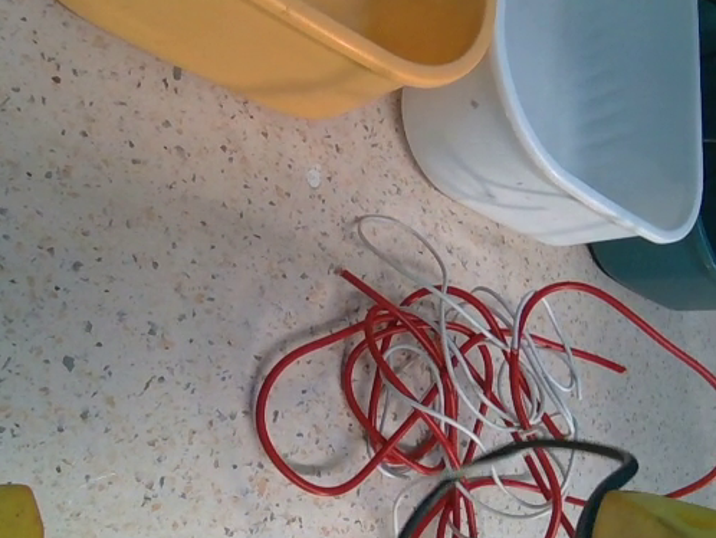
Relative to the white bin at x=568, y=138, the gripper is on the left.
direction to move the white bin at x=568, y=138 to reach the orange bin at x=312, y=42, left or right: left
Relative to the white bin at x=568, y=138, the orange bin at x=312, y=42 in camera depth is closer.
